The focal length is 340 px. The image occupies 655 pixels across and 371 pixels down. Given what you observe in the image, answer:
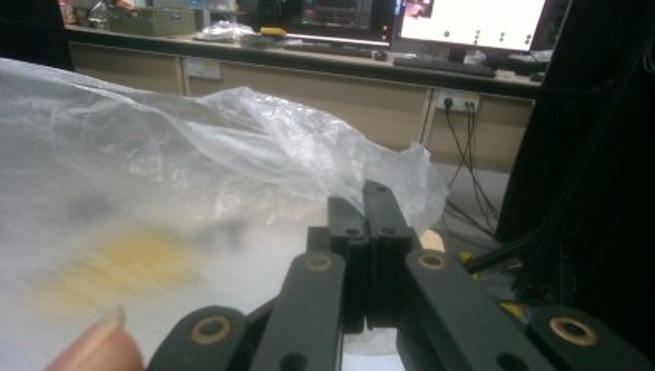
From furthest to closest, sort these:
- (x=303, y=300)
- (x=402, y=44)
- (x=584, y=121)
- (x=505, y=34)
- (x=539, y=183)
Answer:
(x=402, y=44), (x=505, y=34), (x=539, y=183), (x=584, y=121), (x=303, y=300)

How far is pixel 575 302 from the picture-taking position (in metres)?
1.143

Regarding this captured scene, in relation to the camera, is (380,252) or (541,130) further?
(541,130)

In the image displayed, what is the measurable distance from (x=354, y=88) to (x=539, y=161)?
2.627 feet

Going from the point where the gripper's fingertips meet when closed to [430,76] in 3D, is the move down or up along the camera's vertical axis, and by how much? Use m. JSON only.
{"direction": "up", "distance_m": 0.354}

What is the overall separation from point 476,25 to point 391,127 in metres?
0.591

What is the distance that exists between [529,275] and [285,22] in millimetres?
1670

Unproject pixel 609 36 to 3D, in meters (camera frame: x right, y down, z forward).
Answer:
(0.792, -0.419, 0.937)

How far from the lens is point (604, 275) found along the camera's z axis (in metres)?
1.055

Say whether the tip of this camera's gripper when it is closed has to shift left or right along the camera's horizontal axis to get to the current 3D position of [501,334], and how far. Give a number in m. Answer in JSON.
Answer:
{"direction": "right", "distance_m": 0.018}

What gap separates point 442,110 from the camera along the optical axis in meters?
1.507

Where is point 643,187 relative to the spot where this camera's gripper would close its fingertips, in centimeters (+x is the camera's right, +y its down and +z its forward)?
(86.3, -0.1, 80.8)

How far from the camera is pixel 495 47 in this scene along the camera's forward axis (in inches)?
60.03

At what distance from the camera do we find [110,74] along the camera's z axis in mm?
1690

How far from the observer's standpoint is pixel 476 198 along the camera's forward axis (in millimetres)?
1653

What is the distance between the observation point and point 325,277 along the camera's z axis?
2.64 inches

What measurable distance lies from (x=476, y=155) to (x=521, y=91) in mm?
532

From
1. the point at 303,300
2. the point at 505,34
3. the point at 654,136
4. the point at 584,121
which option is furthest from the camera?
the point at 505,34

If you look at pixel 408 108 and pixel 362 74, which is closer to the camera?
pixel 362 74

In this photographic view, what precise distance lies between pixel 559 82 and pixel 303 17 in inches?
50.44

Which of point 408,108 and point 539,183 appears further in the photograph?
point 408,108

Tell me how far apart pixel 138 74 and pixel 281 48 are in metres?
0.733

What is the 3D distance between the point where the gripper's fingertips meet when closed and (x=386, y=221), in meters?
0.027

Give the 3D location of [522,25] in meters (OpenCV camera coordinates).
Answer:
(0.847, -0.693, 1.441)

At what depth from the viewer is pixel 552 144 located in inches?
43.59

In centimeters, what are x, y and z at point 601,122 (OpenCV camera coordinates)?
(80.0, -18.3, 97.0)

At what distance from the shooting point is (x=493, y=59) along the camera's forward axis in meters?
1.615
